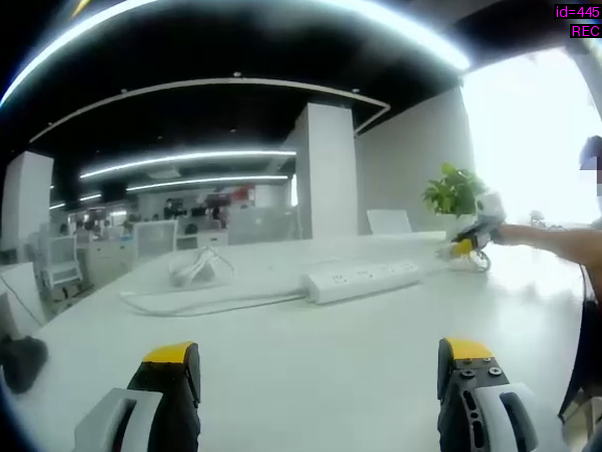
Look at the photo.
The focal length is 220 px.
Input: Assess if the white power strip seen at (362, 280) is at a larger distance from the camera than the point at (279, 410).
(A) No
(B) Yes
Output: B
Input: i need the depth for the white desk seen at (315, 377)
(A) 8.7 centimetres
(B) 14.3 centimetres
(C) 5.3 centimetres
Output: B
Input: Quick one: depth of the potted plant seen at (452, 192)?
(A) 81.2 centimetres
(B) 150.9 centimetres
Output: A
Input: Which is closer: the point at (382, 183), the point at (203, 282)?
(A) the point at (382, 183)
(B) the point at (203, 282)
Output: B
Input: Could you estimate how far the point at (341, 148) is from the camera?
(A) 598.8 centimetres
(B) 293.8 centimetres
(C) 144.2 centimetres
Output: B
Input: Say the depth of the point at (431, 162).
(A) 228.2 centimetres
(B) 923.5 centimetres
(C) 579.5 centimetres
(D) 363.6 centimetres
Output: A
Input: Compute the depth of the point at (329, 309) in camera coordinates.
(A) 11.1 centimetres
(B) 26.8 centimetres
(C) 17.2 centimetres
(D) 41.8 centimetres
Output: B
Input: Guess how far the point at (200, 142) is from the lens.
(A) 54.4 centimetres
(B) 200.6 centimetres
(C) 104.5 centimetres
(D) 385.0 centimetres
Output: D
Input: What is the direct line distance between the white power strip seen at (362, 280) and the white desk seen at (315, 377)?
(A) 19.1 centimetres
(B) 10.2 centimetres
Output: A
